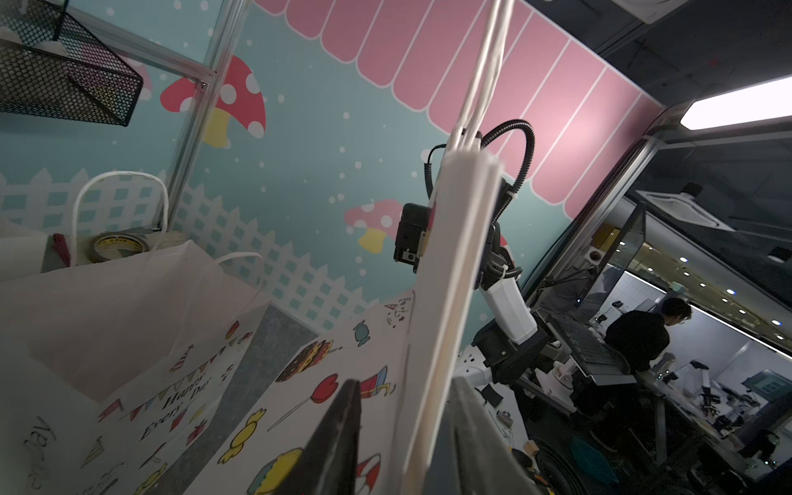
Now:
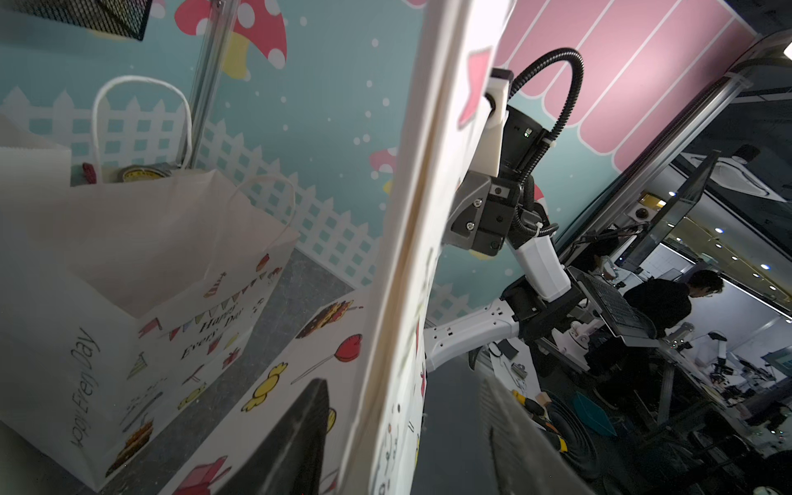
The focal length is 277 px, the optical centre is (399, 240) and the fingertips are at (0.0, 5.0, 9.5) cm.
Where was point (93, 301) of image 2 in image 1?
[54, 388]
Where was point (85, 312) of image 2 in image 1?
[44, 399]
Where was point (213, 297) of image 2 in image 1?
[179, 371]
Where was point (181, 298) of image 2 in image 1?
[146, 376]
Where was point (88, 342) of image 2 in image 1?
[44, 431]
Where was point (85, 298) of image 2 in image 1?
[47, 385]
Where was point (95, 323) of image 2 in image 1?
[53, 410]
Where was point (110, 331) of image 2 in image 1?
[69, 417]
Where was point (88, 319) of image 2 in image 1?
[47, 406]
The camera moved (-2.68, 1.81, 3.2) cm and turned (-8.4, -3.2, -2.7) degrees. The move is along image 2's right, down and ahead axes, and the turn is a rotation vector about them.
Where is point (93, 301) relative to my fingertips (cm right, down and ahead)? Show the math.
Same point in image 1: (54, 388)
Lens distortion: small, but non-square pixels can throw off triangulation
Depth by eye ≈ 19.6 cm
Right of the camera ≈ -21.8 cm
Down from the camera ≈ 4.1 cm
From the fingertips = (right, down, depth) - fingertips = (-21.8, 4.1, 19.6) - (0.0, 5.0, 9.5) = (-21.8, -0.9, 10.1) cm
Would the fingertips close on that exact spot? no
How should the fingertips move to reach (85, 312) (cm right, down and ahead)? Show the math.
Same point in image 1: (44, 399)
Lens distortion: small, but non-square pixels can throw off triangulation
Depth by eye ≈ 20.1 cm
Right of the camera ≈ -22.9 cm
Down from the camera ≈ 5.0 cm
From the fingertips = (right, down, depth) - fingertips = (-22.9, 5.0, 20.1) - (0.0, 5.0, 9.5) = (-22.9, 0.0, 10.6) cm
Would the fingertips close on that exact spot? no
